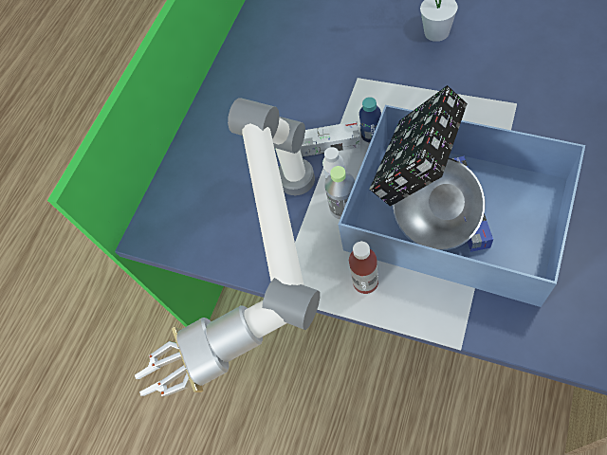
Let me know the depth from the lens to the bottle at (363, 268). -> ~103.9 cm
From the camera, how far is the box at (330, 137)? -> ~128.2 cm
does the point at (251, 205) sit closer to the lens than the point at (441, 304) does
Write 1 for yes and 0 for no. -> 0
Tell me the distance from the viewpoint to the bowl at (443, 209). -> ~116.5 cm
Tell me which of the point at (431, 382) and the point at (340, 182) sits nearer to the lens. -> the point at (340, 182)
